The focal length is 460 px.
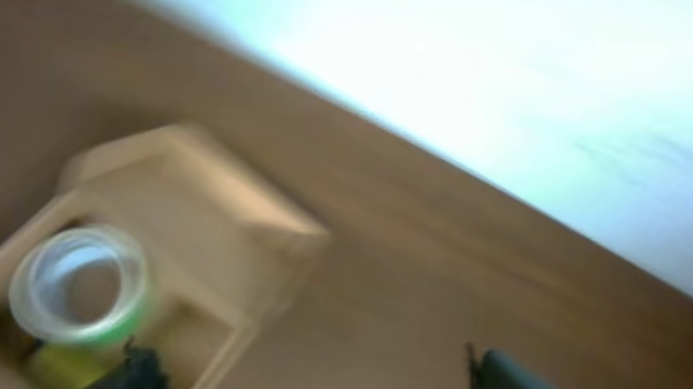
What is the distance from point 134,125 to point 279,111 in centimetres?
16.9

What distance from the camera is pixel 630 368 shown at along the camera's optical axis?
576 millimetres

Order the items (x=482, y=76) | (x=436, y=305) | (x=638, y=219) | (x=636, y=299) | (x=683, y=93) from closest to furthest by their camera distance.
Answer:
(x=683, y=93)
(x=482, y=76)
(x=436, y=305)
(x=638, y=219)
(x=636, y=299)

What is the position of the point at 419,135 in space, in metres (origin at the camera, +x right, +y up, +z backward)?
(0.095, 0.077, -0.604)

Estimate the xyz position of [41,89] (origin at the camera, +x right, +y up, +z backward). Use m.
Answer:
(-0.338, 0.117, -0.487)

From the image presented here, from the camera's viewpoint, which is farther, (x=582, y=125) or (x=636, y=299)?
(x=636, y=299)

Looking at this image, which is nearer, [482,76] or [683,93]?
[683,93]

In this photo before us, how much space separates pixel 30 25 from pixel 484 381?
0.622 meters

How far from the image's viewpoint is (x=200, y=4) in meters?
0.569

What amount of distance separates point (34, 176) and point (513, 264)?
558mm

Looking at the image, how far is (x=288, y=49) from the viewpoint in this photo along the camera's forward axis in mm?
572

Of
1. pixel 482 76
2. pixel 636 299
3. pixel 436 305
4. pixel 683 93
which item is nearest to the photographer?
pixel 683 93

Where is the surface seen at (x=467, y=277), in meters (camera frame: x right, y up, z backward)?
(0.145, -0.100, -0.556)

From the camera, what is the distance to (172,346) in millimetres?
431

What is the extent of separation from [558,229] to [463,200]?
0.142 metres

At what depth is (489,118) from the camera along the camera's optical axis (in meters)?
0.535

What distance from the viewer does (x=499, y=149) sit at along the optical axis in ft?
1.864

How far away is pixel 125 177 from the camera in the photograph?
1.383ft

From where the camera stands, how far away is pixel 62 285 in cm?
41.3

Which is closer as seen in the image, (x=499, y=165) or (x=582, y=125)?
(x=582, y=125)

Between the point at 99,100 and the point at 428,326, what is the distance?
45.2cm

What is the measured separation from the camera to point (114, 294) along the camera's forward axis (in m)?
0.431

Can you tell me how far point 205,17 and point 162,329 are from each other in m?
0.386
